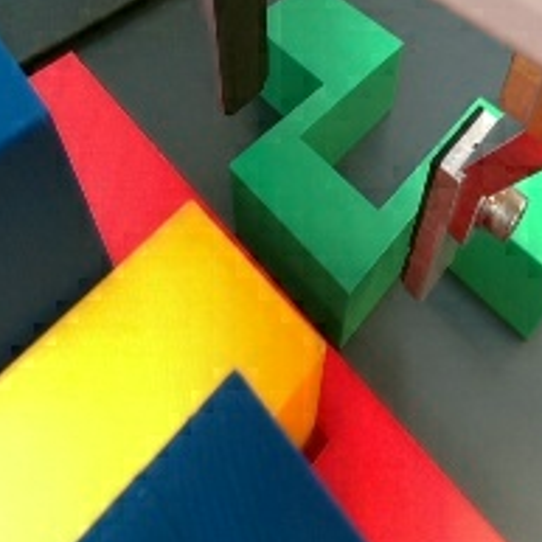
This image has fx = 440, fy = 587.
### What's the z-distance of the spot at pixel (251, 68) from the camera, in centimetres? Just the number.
16.4

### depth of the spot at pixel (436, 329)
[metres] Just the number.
0.169

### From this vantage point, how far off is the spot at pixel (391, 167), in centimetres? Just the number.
20.7

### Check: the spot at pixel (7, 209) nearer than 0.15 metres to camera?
Yes.

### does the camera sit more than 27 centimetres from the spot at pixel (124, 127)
No.

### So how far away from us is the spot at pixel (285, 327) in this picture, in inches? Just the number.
3.0

